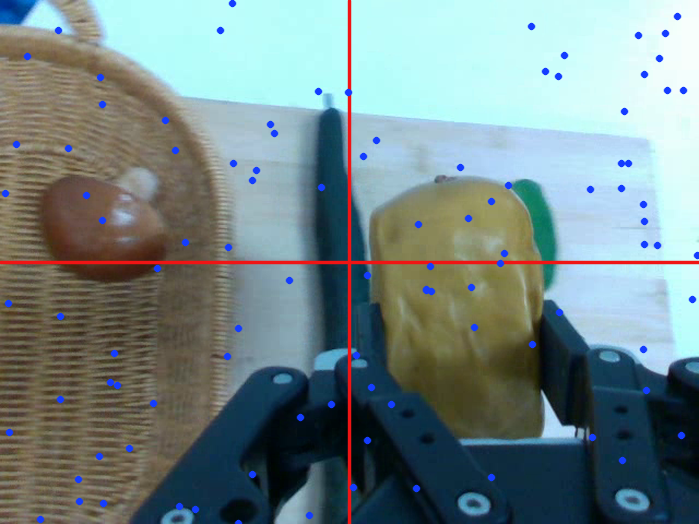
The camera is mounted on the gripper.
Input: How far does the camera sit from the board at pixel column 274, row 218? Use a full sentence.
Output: The camera sees the board at pixel column 274, row 218 at a depth of 46.7 centimetres.
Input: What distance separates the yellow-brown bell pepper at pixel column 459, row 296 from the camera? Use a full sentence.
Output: The scene depth at the yellow-brown bell pepper at pixel column 459, row 296 is 17.5 centimetres.
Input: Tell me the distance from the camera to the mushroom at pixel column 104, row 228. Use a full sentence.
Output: Looking through the camera, the mushroom at pixel column 104, row 228 is about 37.9 centimetres away.
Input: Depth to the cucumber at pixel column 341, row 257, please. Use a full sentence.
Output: The camera is separated from the cucumber at pixel column 341, row 257 by 43.9 centimetres.
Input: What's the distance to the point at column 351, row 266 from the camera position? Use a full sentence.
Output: The camera is separated from the point at column 351, row 266 by 43.8 centimetres.
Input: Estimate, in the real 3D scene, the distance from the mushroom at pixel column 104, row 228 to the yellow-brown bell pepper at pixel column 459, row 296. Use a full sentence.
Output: As the crow flies, the mushroom at pixel column 104, row 228 to the yellow-brown bell pepper at pixel column 459, row 296 is 26.6 centimetres.
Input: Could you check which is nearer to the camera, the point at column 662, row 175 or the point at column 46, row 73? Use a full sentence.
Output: Checking the point at column 662, row 175 against the point at column 46, row 73, the one with less depth is the point at column 46, row 73.
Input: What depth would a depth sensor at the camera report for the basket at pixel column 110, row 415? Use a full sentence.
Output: The basket at pixel column 110, row 415 lies at roughly 40.6 centimetres from the camera.
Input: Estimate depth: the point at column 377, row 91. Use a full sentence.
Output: The image puts the point at column 377, row 91 at a depth of 51.5 centimetres.
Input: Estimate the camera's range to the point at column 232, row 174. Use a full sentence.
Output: Seen from the camera, the point at column 232, row 174 lies at a depth of 47.2 centimetres.
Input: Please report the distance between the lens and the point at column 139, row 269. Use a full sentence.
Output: Seen from the camera, the point at column 139, row 269 lies at a depth of 39.5 centimetres.
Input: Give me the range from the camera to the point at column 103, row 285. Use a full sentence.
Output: The point at column 103, row 285 appears at a camera distance of 42.7 centimetres.
